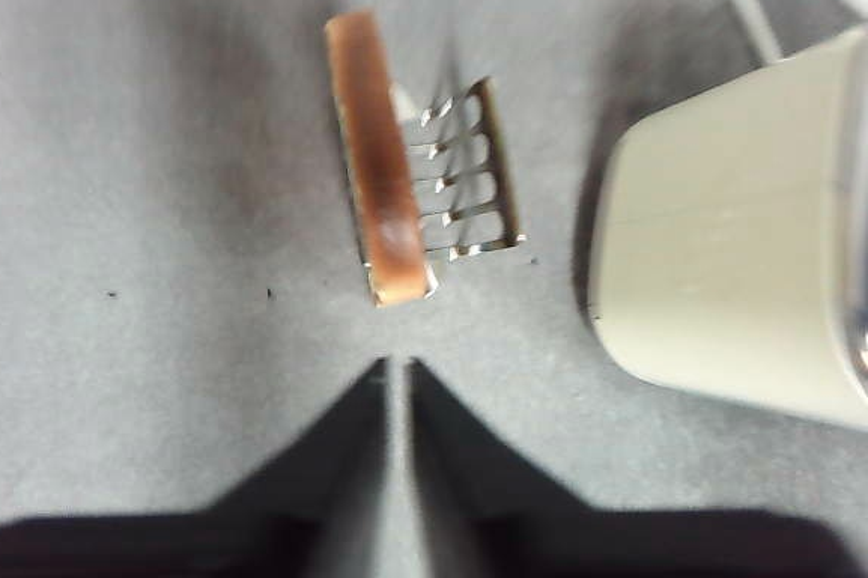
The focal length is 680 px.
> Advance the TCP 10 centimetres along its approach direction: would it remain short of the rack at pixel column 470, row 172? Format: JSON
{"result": true}
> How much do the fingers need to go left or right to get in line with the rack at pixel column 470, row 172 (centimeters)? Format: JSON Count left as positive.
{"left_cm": -4.0}
